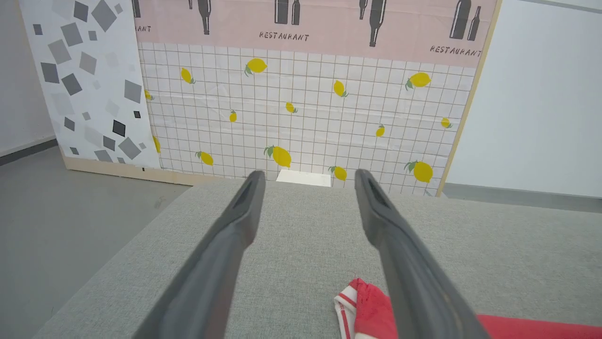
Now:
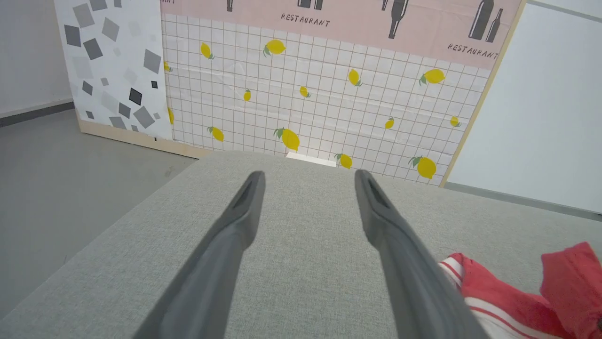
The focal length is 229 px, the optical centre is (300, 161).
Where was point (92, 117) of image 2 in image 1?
[77, 152]
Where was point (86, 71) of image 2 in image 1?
[66, 107]
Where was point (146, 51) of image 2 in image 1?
[126, 81]
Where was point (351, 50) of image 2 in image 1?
[333, 61]
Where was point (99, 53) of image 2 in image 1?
[79, 88]
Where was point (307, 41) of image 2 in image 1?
[288, 56]
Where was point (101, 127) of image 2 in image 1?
[87, 162]
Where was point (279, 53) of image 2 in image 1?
[261, 71]
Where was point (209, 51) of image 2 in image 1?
[189, 75]
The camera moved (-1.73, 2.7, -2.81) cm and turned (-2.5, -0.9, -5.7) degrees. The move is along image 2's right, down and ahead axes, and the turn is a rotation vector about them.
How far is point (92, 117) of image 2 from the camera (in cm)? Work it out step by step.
Same point in image 1: (77, 152)
Lens distortion: too large to triangulate
Depth ≈ 115.6 cm
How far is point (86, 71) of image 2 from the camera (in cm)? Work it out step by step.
Same point in image 1: (66, 107)
Lens distortion: too large to triangulate
Depth ≈ 103.2 cm
